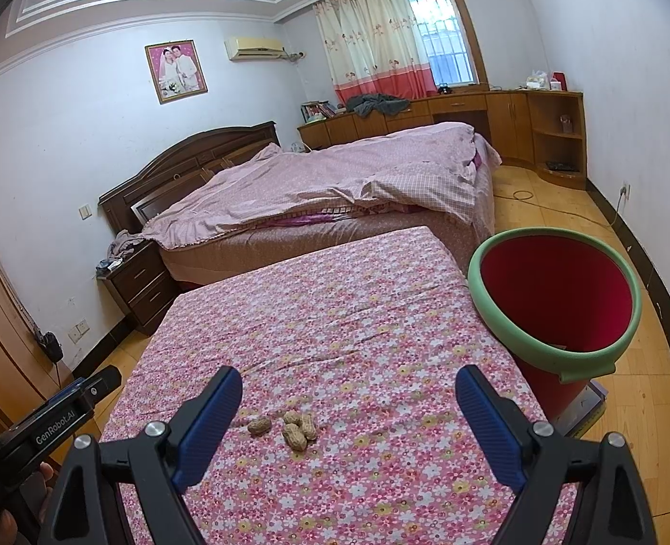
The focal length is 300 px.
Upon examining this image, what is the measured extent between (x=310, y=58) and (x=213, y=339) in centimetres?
401.8

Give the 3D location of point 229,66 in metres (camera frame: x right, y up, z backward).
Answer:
(-1.144, 2.215, -2.438)

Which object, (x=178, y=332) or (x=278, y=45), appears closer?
(x=178, y=332)

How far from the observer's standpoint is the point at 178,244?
156.2cm

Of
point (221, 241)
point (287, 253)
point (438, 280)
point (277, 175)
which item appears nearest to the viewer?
point (438, 280)

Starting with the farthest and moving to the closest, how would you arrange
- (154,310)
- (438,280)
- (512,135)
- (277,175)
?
1. (512,135)
2. (277,175)
3. (154,310)
4. (438,280)

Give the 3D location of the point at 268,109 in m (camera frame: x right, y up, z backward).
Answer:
(-0.793, 1.909, -2.998)

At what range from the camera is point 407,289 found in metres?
0.391

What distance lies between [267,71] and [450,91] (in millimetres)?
2145

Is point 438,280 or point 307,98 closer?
point 438,280

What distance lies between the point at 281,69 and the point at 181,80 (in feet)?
5.107

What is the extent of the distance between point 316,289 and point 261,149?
9.158 feet

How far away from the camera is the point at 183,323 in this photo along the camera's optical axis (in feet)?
1.663

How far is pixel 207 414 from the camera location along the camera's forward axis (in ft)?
0.257

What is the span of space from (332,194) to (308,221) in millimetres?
136

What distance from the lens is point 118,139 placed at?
1630 millimetres

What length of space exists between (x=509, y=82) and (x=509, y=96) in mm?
538

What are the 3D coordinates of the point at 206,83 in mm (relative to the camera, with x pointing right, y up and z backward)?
(-1273, 1869, -2243)

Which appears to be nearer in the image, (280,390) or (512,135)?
(280,390)

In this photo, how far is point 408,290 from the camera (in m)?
0.382

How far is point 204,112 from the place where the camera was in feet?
7.540

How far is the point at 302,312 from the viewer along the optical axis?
0.421 metres

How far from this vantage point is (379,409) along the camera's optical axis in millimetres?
246
